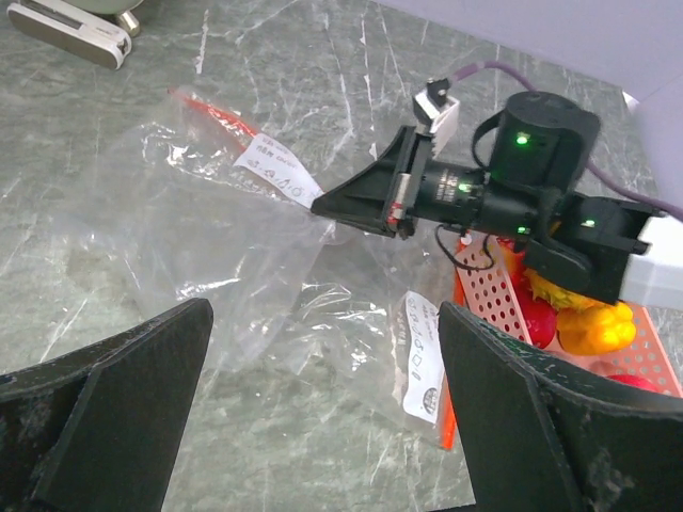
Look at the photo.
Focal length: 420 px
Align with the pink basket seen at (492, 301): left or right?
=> right
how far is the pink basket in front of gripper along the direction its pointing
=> 18.6 centimetres
